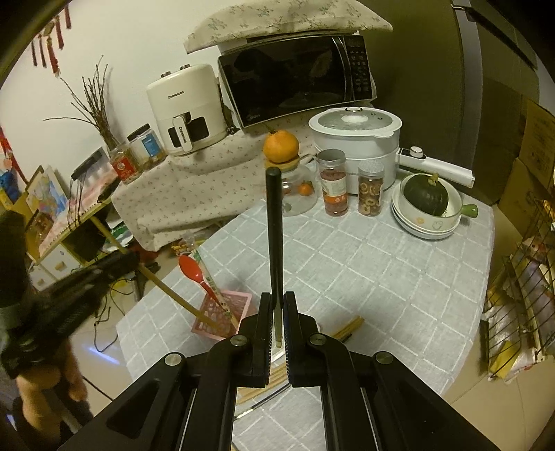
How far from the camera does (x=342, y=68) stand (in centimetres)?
45.7

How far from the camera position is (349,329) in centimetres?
31.3

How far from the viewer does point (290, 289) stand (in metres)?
0.39

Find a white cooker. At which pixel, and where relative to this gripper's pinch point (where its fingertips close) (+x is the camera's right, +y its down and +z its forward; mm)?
(353, 138), offset (154, -256, 256)

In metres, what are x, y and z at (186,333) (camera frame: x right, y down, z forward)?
(-0.187, 0.180, 0.376)

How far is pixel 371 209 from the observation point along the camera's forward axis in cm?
44.8

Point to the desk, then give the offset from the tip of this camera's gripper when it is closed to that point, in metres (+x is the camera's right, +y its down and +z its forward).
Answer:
(364, 271), offset (0.161, 0.014, 0.249)

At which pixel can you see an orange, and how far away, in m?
(281,146), 0.420 m

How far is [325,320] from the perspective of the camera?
1.113ft

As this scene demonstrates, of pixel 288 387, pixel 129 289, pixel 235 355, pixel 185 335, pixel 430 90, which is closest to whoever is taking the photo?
pixel 235 355

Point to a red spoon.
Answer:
(193, 269)

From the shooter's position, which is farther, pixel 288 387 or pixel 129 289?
pixel 129 289

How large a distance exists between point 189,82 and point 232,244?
514 millimetres

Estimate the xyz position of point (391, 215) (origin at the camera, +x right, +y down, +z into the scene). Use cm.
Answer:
(26.3, -6.7, 44.6)

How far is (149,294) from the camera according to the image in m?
0.47

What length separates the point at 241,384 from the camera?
0.216 ft

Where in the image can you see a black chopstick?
(273, 236)

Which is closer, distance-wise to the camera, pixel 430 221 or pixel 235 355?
pixel 235 355

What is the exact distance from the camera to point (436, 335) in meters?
0.26

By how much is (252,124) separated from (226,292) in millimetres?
495

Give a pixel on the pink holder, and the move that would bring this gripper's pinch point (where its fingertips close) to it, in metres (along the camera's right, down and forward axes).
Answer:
[225, 314], offset (-0.082, 0.071, 0.181)

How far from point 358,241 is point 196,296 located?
0.36 m

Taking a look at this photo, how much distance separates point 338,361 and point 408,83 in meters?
0.87
